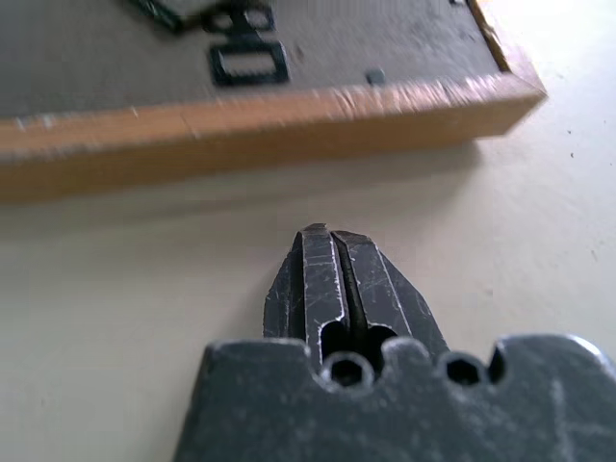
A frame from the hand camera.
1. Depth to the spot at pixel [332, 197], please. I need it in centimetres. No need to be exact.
12 centimetres.
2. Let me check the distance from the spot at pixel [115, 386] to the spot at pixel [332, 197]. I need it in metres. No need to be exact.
0.08 metres.
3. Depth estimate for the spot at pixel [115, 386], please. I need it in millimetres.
92 millimetres.
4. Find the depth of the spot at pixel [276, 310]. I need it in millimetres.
70 millimetres.
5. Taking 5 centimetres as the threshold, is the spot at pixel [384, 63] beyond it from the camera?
Yes.
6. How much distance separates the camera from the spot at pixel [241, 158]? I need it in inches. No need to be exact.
4 inches.
